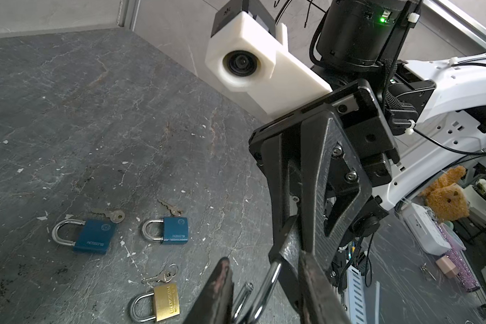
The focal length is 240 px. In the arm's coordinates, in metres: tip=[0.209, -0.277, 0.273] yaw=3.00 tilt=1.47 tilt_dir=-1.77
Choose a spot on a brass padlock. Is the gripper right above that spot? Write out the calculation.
Brass padlock: at (166, 297)
Going straight down, the gripper lands: below the image
Offset right in the image ~ -0.010 m
Offset up in the image ~ 0.094 m
Image right, in the arm's axes = (cos(yaw), sin(yaw)) = (cos(3.00), sin(3.00)) = (-0.990, 0.141)
Image up, in the arm's axes = (-sin(yaw), cos(yaw)) = (-0.141, -0.990)
Move = offset right * image right + offset up * image up = -0.010 * (-0.990, 0.141) + 0.094 * (-0.141, -0.990) = (-0.003, -0.094) m
Goal = tip + move = (0.209, -0.277) + (-0.003, -0.094) = (0.206, -0.371) m
Distance to move = sqrt((-0.003)**2 + (-0.094)**2) = 0.094 m
Lined up (within 0.02 m)? 0.094 >= 0.02, so no
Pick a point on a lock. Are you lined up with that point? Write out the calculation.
Lock: at (92, 242)
Going straight down, the gripper lands: below the image
Offset right in the image ~ -0.112 m
Offset up in the image ~ 0.128 m
Image right, in the arm's axes = (cos(yaw), sin(yaw)) = (cos(3.00), sin(3.00)) = (-0.990, 0.141)
Image up, in the arm's axes = (-sin(yaw), cos(yaw)) = (-0.141, -0.990)
Move = offset right * image right + offset up * image up = -0.112 * (-0.990, 0.141) + 0.128 * (-0.141, -0.990) = (0.093, -0.143) m
Goal = tip + move = (0.209, -0.277) + (0.093, -0.143) = (0.302, -0.420) m
Distance to move = sqrt(0.093**2 + (-0.143)**2) = 0.171 m
Lined up (within 0.02 m)? 0.171 >= 0.02, so no
